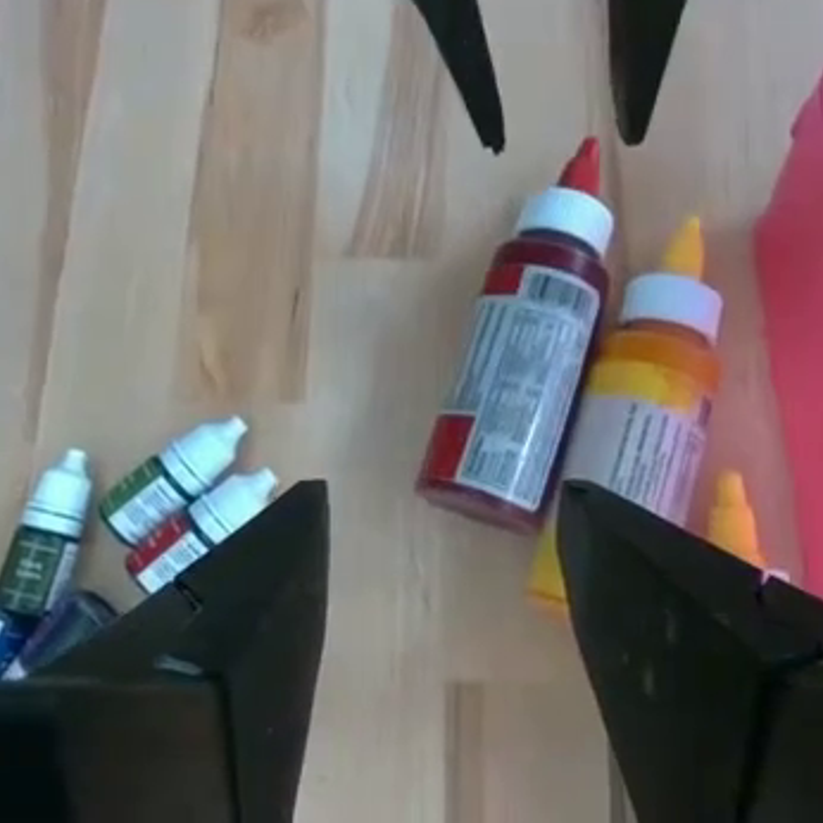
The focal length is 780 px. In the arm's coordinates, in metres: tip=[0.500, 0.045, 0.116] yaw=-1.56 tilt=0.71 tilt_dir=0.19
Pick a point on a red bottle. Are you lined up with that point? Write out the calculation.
Red bottle: pixel (510, 407)
Spot straight below the gripper: (486, 594)
Error right in the image ≈ 0.008 m
Error up in the image ≈ 0.044 m
Image right, in the arm's axes = (cos(yaw), sin(yaw)) = (cos(-1.56), sin(-1.56)) = (0.011, -1.000)
Image up, in the arm's axes = (-sin(yaw), cos(yaw)) = (1.000, 0.011)
Move = error right × image right + error up × image up = 0.008 × (0.011, -1.000) + 0.044 × (1.000, 0.011) = (0.044, -0.008) m
New position = tip + move = (0.500, 0.045) + (0.044, -0.008) = (0.544, 0.037) m
Distance to move = √(0.044² + (-0.008)²) = 0.045 m
Lined up (within 0.02 m)? 0.045 ≥ 0.02, so no
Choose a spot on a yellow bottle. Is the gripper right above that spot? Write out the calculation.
Yellow bottle: pixel (652, 384)
Spot straight below the gripper: (486, 594)
Error right in the image ≈ 0.046 m
Error up in the image ≈ 0.050 m
Image right, in the arm's axes = (cos(yaw), sin(yaw)) = (cos(-1.56), sin(-1.56)) = (0.011, -1.000)
Image up, in the arm's axes = (-sin(yaw), cos(yaw)) = (1.000, 0.011)
Move = error right × image right + error up × image up = 0.046 × (0.011, -1.000) + 0.050 × (1.000, 0.011) = (0.051, -0.045) m
New position = tip + move = (0.500, 0.045) + (0.051, -0.045) = (0.551, 0.000) m
Distance to move = √(0.051² + (-0.045)²) = 0.068 m
Lined up (within 0.02 m)? 0.068 ≥ 0.02, so no
